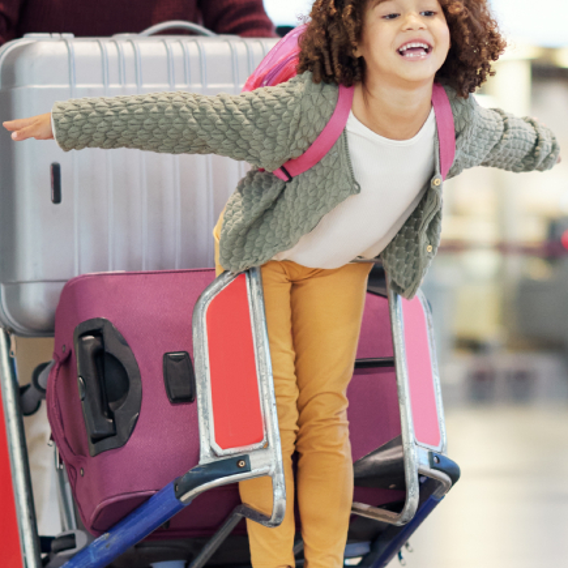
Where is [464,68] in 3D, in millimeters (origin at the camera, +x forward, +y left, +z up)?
(3177, -291, 348)

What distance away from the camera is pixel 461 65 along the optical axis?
3.18 metres

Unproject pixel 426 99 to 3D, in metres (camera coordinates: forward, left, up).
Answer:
(3.14, -0.23, 0.29)

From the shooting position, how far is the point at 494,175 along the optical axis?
2083cm

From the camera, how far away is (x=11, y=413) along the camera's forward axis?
3538 mm

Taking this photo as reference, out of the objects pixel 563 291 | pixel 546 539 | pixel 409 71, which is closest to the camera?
pixel 409 71

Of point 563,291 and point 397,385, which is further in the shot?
point 563,291

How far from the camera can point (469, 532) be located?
6.83 meters

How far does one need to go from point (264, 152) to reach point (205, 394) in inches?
15.4

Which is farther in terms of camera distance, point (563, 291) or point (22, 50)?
point (563, 291)

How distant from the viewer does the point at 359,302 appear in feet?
10.7

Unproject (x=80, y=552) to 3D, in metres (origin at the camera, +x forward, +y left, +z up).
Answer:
(3.22, 0.33, -0.44)

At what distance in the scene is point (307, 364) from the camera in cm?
320

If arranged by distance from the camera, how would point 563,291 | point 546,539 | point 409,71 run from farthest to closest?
point 563,291 → point 546,539 → point 409,71

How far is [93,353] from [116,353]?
5cm

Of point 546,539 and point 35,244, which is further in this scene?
point 546,539

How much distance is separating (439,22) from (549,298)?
14759mm

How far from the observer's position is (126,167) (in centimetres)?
344

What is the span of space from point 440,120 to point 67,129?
60 cm

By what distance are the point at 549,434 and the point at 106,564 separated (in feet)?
30.8

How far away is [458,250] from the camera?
19074 millimetres

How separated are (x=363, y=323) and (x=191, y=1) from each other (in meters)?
0.98

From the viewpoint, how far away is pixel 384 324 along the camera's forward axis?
11.1ft
